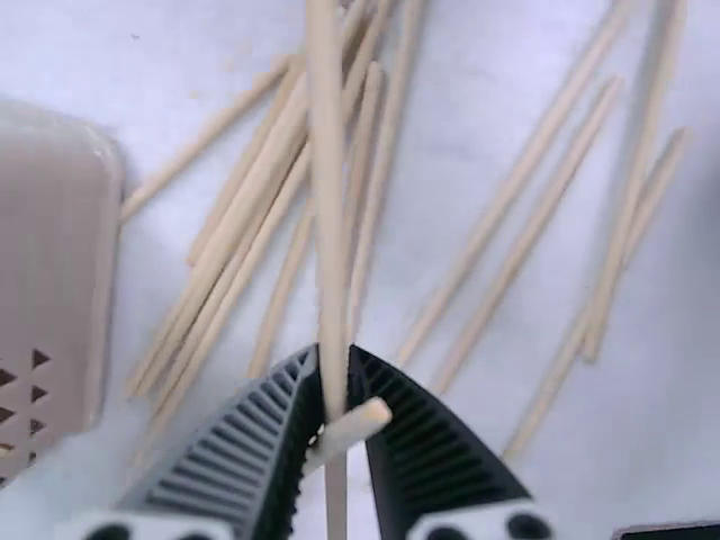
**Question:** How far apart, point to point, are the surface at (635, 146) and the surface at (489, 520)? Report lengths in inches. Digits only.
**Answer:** 6.0

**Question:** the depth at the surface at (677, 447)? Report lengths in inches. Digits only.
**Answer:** 8.2

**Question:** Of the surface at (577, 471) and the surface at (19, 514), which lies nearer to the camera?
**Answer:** surface at (577, 471)

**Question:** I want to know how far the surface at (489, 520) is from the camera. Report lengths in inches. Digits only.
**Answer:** 2.9

